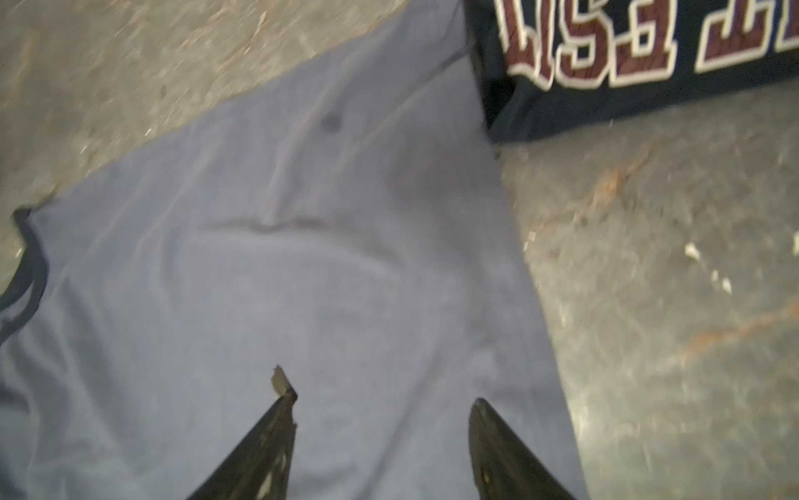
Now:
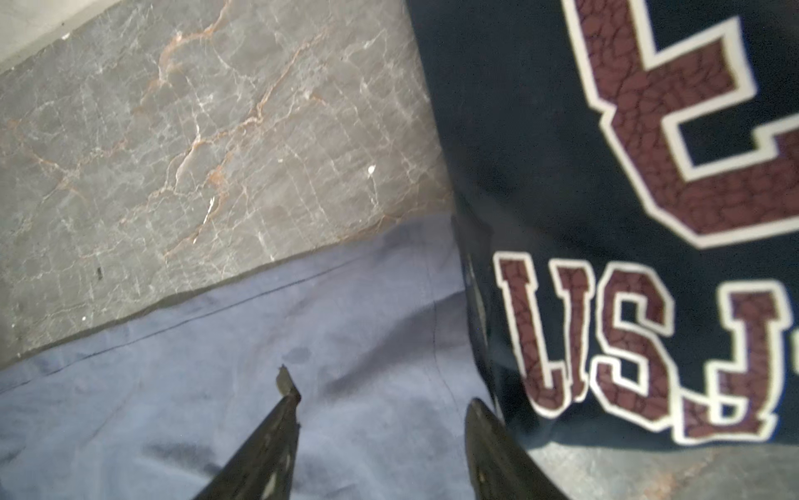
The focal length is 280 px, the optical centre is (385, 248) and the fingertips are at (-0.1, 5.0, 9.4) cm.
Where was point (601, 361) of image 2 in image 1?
[564, 52]
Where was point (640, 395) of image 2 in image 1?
[589, 66]
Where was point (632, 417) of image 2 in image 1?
[584, 84]
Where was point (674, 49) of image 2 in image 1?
out of view
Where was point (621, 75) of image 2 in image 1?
out of view
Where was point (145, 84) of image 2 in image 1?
out of view
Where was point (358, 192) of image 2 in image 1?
out of view
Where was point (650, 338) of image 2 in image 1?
[596, 16]
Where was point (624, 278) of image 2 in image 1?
out of view
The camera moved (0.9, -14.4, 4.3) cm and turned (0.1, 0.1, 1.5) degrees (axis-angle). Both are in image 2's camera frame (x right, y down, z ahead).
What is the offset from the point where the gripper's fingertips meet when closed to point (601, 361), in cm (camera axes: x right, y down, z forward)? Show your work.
Same point in image 1: (564, 52)
Lens distortion: small
Without the rotation = (564, 52) rotated by (-0.1, -0.1, -1.5) degrees = (558, 48)
Disparity in y = 48 - 361 = -313 px
Pixels from centre = 48 - 248 = -200 px
Depth = (focal length · move down - pixels from centre · move ahead) / disparity = (280 · (-14.4) - (-200) · 4.3) / (-313) = (-4032 - (-860)) / (-313) = -3172 / (-313) = 10.1 cm
Right of the camera ≈ 7.8 cm
Down from the camera ≈ 3.8 cm
From the fingertips = (right, down, depth) - fingertips = (7.8, 3.8, 10.1) - (-0.1, 5.0, 9.4) = (7.9, -1.2, 0.7) cm
If I closed now, would that point be between the fingertips? no
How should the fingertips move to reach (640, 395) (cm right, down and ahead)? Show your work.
Same point in image 1: (589, 66)
Lens distortion: small
Without the rotation = (589, 66) rotated by (-0.1, -0.1, -1.5) degrees = (583, 62)
Disparity in y = 62 - 395 = -333 px
Pixels from centre = 62 - 248 = -186 px
Depth = (focal length · move down - pixels from centre · move ahead) / disparity = (280 · (-14.4) - (-186) · 4.3) / (-333) = (-4032 - (-799.8)) / (-333) = -3232.2 / (-333) = 9.7 cm
Right of the camera ≈ 8.9 cm
Down from the camera ≈ 4.8 cm
From the fingertips = (right, down, depth) - fingertips = (8.9, 4.8, 9.7) - (-0.1, 5.0, 9.4) = (9.0, -0.2, 0.3) cm
If I closed now, would that point be between the fingertips? no
